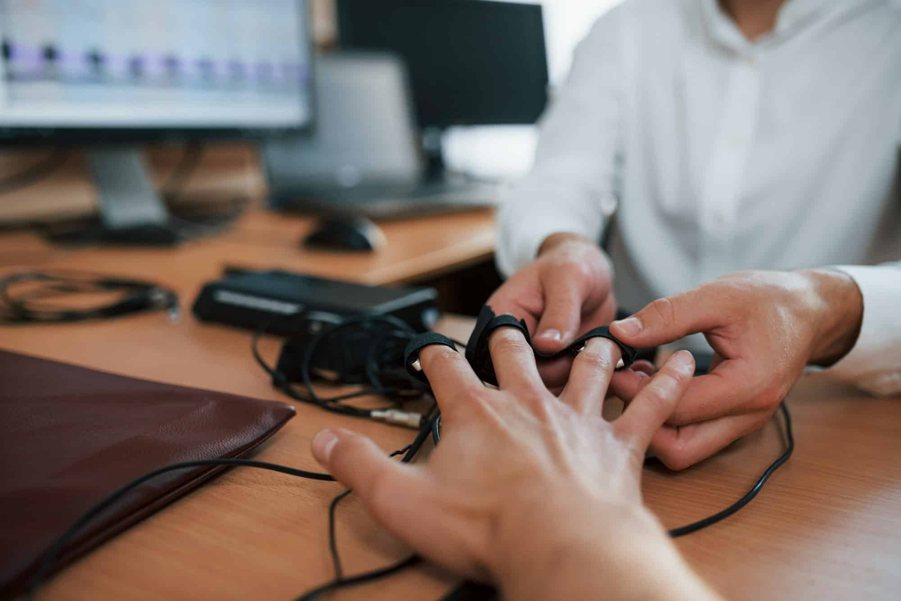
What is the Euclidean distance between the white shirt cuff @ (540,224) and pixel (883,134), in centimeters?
Around 41.0 cm.

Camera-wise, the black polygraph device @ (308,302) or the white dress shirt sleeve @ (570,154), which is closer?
The black polygraph device.

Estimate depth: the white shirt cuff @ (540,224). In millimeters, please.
Around 897 mm.

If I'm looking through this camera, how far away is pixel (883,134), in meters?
Around 0.954 m.

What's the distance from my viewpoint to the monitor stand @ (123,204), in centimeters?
Around 114.0 cm.

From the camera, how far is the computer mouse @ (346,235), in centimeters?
Around 101.3 cm.

